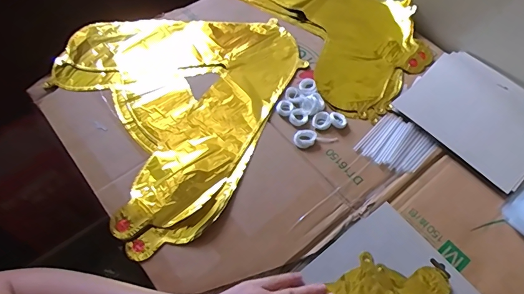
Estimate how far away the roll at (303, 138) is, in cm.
55.4
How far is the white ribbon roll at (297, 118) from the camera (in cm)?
57.6
